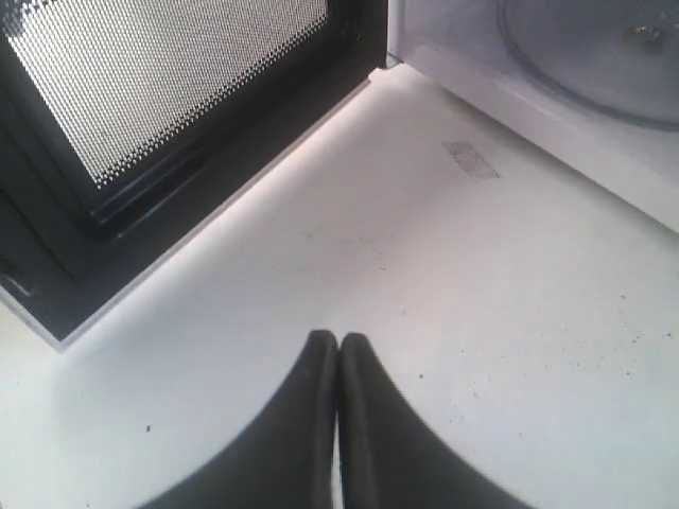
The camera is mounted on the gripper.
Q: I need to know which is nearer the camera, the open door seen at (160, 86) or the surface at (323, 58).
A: Pretty sure it's the open door seen at (160, 86).
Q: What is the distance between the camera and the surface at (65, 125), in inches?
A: 10.4 inches or so.
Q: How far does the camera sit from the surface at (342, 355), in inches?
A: I'd say 4.0 inches.
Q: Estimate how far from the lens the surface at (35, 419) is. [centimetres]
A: About 30.7 centimetres from the camera.
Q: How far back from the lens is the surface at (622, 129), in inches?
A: Looks like 13.7 inches.
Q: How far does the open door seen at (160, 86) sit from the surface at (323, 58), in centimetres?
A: Somewhere around 15.0 centimetres.
